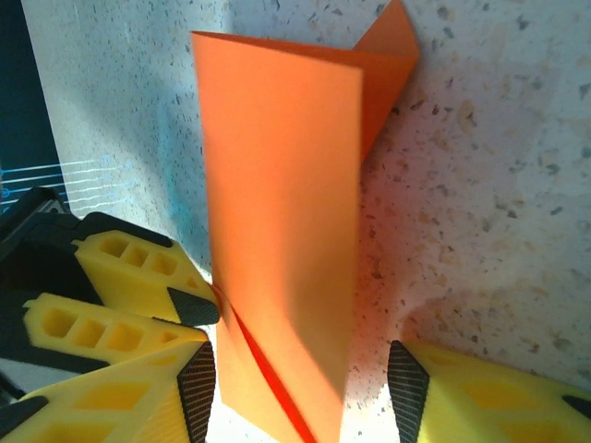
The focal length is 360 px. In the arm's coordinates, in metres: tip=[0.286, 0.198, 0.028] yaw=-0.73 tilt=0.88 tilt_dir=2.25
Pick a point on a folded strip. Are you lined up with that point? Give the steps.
Folded strip: pixel (277, 204)
Where the gripper would land if lowered straight down: (341, 336)
Error right in the image ~ -0.024 m
Error up in the image ~ 0.034 m
Image right, in the arm's axes = (cos(yaw), sin(yaw)) = (cos(-0.73), sin(-0.73)) = (0.745, -0.667)
Image up, in the arm's axes = (-sin(yaw), cos(yaw)) = (0.667, 0.745)
Move = error right * image right + error up * image up = -0.024 * (0.745, -0.667) + 0.034 * (0.667, 0.745) = (0.005, 0.041) m
Goal = tip + move = (0.286, 0.198) + (0.005, 0.041) = (0.291, 0.239) m
Distance to move = sqrt(0.005**2 + 0.041**2) = 0.041 m
Lined up (within 0.02 m)? 0.041 >= 0.02, so no
